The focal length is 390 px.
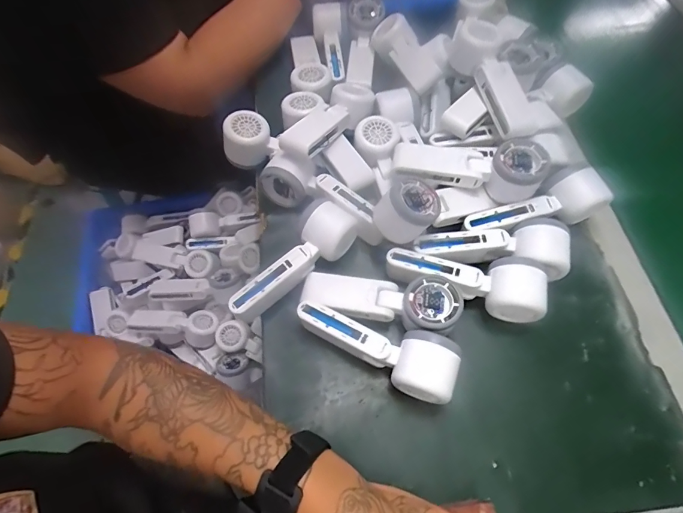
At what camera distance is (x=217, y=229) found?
29.45 inches

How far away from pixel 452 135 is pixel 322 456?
1.289 feet

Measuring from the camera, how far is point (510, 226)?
0.431 metres

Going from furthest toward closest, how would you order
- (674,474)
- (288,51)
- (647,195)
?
(647,195)
(288,51)
(674,474)

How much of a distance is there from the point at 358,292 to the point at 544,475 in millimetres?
241

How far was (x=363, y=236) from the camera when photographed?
1.480 ft

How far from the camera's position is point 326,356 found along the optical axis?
1.334 feet

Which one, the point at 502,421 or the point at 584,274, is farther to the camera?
the point at 584,274

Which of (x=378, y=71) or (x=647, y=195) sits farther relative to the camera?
(x=647, y=195)

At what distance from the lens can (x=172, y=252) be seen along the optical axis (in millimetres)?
737

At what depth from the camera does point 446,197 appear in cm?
44.2

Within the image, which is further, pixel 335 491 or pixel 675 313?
pixel 675 313

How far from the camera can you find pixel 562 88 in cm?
51.6

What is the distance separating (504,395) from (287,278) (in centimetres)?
25.2

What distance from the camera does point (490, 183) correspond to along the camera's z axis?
44.5cm

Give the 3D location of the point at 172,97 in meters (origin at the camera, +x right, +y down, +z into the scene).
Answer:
(-0.244, -0.230, 0.562)

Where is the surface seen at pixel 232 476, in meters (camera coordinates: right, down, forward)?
(-0.084, 0.169, 0.297)

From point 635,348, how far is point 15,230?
5.096ft

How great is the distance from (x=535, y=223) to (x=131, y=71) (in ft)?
1.701

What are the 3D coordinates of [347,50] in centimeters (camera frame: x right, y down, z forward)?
(0.9, -29.8, 56.3)

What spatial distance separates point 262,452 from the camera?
29.8 cm

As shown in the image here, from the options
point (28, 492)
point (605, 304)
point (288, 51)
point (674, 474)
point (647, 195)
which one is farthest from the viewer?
point (647, 195)

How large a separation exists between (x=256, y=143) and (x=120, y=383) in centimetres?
29.7
